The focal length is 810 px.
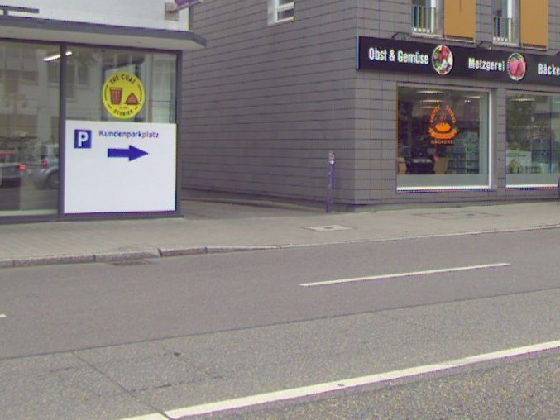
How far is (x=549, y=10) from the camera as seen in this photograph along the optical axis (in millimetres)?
19717

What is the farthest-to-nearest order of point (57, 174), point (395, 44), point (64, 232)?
point (395, 44), point (57, 174), point (64, 232)

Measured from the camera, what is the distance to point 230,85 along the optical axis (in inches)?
808

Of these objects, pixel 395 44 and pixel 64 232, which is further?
pixel 395 44

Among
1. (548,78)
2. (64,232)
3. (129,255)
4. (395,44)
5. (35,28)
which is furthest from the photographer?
(548,78)

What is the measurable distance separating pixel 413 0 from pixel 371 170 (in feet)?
12.2

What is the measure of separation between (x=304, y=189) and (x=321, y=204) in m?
1.25

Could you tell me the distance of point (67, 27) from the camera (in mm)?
12608

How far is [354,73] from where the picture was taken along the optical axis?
651 inches

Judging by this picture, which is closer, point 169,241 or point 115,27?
point 169,241

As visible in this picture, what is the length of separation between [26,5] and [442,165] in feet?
36.0

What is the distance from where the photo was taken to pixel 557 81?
20.0m

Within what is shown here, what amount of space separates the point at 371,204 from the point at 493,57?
4.74 metres

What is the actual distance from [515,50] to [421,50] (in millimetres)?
3028

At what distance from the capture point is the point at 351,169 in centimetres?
1668

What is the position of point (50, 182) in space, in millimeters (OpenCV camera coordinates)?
(-4029, -462, 14127)

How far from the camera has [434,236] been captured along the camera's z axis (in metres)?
12.1

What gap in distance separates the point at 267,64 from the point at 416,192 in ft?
14.8

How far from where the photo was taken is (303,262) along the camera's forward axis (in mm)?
9472

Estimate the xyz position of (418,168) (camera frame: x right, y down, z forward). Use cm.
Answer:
(301, -89, 1799)

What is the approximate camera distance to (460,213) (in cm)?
1542

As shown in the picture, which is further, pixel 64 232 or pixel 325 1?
pixel 325 1

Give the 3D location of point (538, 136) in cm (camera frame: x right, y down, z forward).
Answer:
(667, -187, 2132)
